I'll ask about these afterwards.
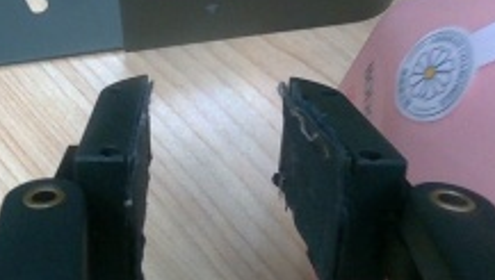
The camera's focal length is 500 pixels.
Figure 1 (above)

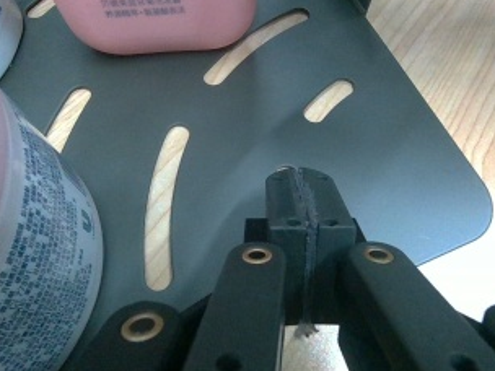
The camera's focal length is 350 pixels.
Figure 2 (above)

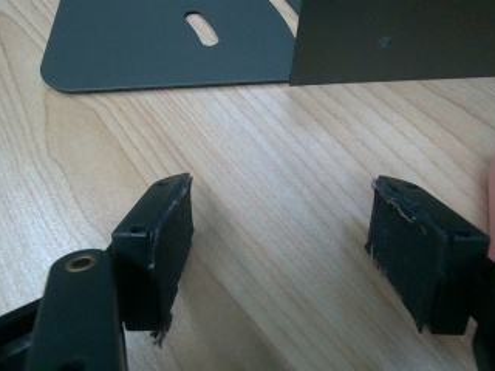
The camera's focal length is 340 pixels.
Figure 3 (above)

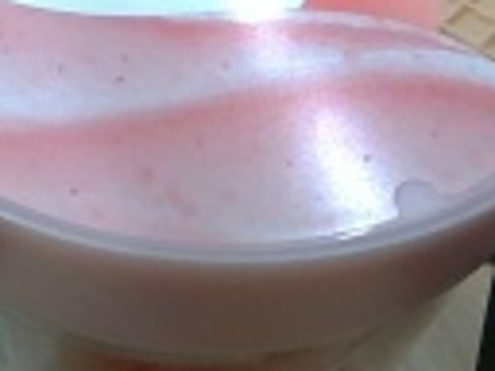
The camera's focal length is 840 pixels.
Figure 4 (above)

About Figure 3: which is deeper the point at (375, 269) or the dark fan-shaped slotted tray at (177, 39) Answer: the dark fan-shaped slotted tray at (177, 39)
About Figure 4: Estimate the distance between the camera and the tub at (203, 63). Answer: 0.074 m
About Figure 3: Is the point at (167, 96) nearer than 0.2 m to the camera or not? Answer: yes
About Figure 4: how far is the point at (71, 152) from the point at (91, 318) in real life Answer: 0.016 m
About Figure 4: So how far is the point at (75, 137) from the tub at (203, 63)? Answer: 0.013 m
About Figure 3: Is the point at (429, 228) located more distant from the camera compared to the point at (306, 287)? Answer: no
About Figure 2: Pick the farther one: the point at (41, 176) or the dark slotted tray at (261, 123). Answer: the dark slotted tray at (261, 123)
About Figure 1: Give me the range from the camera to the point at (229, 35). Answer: 0.190 m
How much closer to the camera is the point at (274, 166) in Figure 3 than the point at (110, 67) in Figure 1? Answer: 0.060 m
